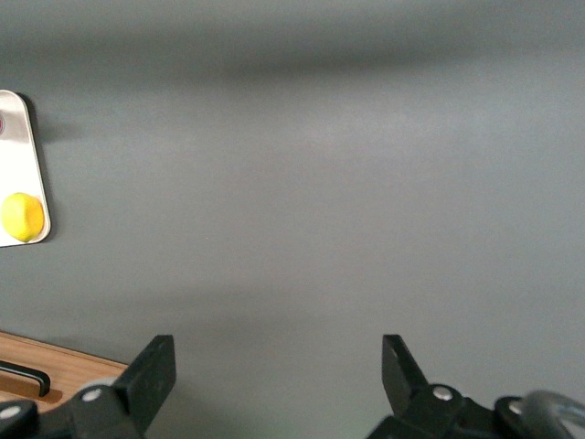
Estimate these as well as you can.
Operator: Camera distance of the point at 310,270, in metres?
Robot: 0.633 metres
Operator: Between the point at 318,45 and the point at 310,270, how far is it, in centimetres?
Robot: 37.0 centimetres
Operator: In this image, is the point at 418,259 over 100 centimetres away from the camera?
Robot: No
